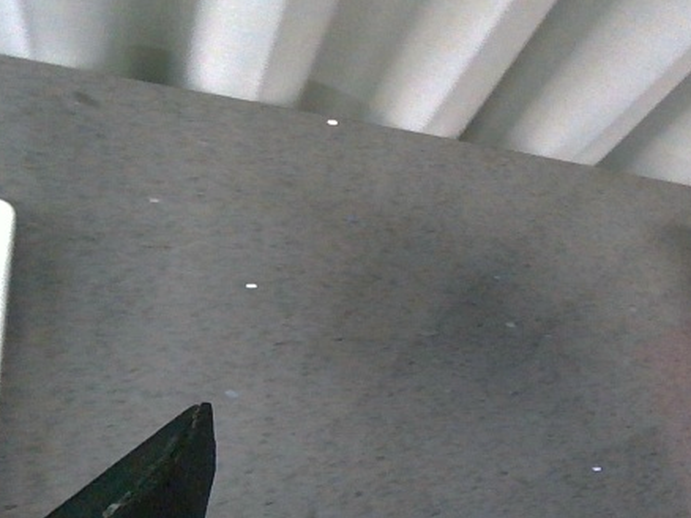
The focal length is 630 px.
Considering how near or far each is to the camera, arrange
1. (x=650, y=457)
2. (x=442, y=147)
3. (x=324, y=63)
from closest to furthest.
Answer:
(x=650, y=457) → (x=324, y=63) → (x=442, y=147)

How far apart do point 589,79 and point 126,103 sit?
37.0 centimetres

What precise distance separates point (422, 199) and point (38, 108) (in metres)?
0.28

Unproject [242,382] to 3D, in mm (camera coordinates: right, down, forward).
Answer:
(-60, 73, 372)

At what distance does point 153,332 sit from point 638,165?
53.5 cm

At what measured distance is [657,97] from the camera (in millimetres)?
553

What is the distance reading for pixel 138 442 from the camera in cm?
33.5

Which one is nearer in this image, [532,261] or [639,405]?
[639,405]

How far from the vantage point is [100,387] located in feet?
1.13

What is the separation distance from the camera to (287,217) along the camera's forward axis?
454mm

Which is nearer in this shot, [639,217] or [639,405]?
[639,405]

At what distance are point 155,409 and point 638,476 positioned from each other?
1.095 ft

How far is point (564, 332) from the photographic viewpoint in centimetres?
48.2

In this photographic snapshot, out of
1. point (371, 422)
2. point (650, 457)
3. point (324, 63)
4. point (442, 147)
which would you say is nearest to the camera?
point (371, 422)

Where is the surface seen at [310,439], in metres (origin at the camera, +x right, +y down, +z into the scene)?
(-0.020, 0.105, 0.366)

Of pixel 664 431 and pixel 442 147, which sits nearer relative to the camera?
pixel 664 431

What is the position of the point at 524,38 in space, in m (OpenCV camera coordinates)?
(0.140, -0.172, 0.490)

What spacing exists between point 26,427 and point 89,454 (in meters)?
0.03

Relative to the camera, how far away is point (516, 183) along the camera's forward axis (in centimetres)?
56.5

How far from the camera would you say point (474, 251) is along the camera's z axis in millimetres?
498

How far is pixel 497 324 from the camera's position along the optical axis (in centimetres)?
46.4

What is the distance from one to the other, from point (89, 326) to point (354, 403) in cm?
15.8

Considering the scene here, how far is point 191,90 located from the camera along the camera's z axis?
49.3cm
